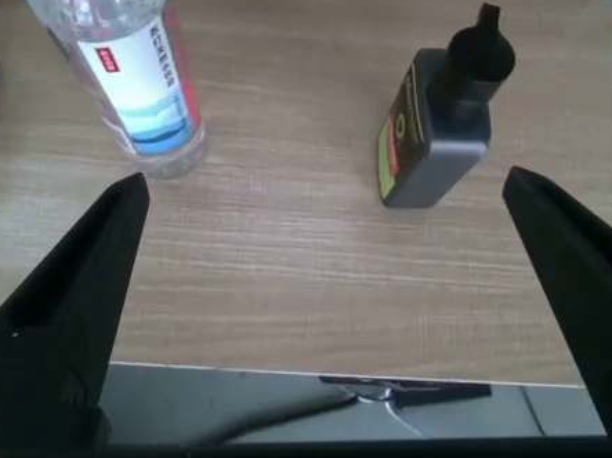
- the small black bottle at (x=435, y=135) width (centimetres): 6
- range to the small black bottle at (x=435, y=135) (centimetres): 22
